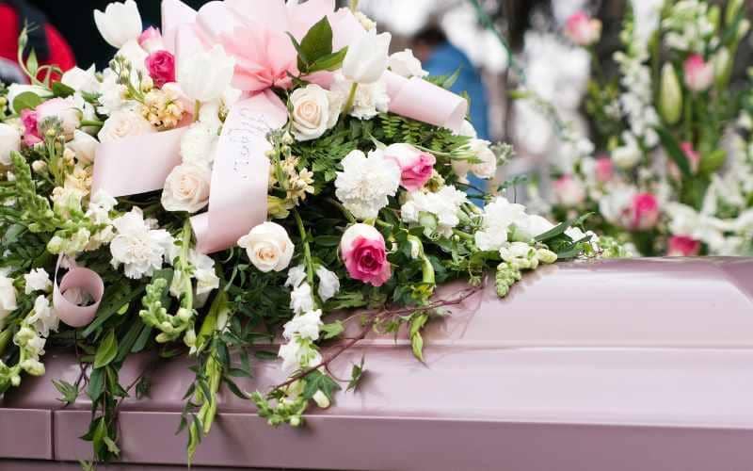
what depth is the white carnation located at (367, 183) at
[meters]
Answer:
The white carnation located at (367, 183) sits about 1.347 meters away.
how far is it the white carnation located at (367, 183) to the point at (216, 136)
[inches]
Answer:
It's about 6.4 inches.
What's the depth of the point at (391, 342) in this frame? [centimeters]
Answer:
The depth is 129.7 centimeters.
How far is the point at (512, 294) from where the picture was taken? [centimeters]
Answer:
132.7 centimeters, roughly.
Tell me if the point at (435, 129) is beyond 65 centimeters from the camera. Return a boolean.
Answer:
true
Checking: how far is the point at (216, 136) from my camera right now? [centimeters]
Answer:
Roughly 139.2 centimeters from the viewpoint.
